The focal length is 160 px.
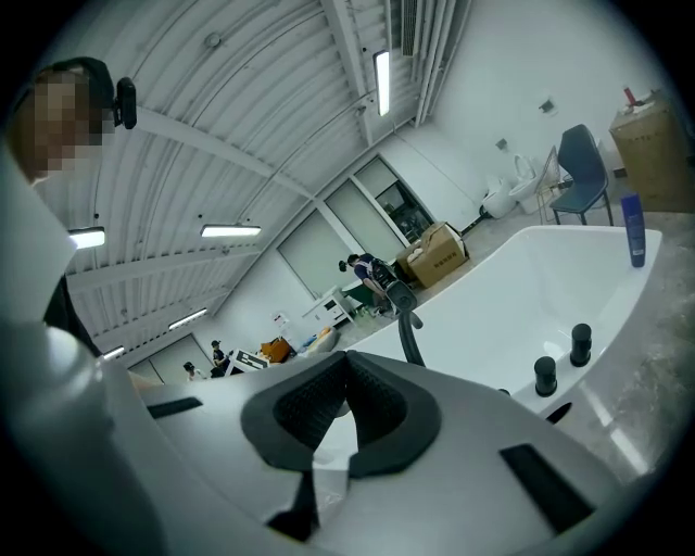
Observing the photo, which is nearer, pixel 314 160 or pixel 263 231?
pixel 314 160

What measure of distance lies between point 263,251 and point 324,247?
1600 millimetres

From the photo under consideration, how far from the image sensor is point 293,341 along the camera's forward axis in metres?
4.095

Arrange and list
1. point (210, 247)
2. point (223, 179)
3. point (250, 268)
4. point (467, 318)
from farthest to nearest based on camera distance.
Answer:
point (250, 268) → point (210, 247) → point (223, 179) → point (467, 318)

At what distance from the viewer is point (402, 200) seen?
3339mm

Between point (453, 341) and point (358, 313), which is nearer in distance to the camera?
point (453, 341)

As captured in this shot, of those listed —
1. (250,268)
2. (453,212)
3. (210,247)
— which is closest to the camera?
(210,247)

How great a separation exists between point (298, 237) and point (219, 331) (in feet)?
14.125

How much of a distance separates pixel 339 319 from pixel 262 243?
2.586 meters

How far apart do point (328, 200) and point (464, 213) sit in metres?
2.966

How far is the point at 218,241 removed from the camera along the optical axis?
2529 mm

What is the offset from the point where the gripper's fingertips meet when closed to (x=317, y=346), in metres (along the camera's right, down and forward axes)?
(-0.589, 1.234, 2.651)

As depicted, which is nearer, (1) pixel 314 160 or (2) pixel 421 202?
(1) pixel 314 160

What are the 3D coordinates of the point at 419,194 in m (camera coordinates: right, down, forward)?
(1.425, -1.660, 3.092)

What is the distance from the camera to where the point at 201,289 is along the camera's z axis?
3234mm

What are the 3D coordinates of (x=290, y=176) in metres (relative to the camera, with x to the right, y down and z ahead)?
(-1.057, -1.712, 2.530)

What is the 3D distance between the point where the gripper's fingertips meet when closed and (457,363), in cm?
103.2

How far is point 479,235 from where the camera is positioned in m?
2.406

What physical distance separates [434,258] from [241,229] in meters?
2.938

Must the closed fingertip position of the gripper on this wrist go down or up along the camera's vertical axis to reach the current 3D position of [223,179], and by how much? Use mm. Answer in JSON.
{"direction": "up", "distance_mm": 1265}

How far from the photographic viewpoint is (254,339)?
14.702 ft

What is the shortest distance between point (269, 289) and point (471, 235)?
4731 millimetres

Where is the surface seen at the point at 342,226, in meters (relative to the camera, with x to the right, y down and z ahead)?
(-0.187, -1.057, 3.518)

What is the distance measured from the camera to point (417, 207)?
10.814 feet

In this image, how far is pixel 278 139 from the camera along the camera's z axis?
169.9 centimetres

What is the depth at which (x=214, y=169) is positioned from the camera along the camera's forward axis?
140.6 centimetres

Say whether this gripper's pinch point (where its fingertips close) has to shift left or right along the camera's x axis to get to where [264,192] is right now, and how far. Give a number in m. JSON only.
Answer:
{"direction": "left", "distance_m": 1.463}
